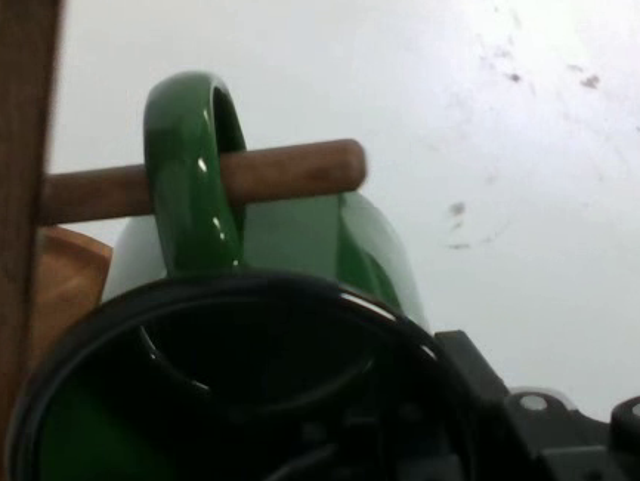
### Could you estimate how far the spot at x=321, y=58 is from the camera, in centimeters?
41.5 cm

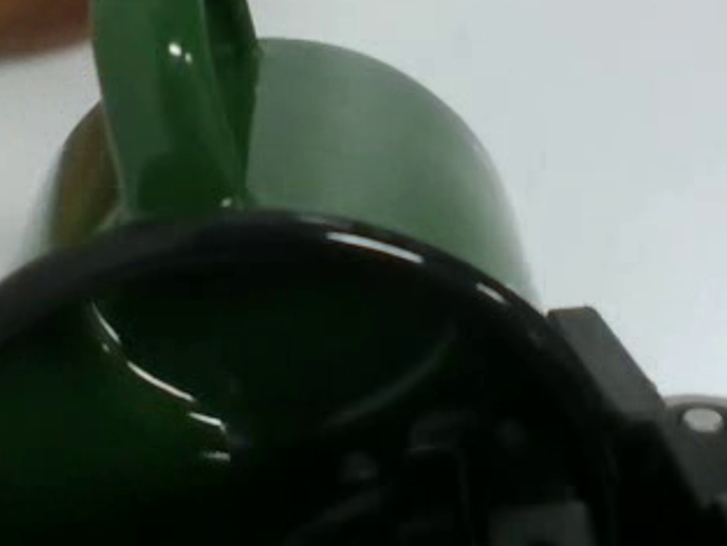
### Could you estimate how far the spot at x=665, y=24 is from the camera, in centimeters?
35.3 cm

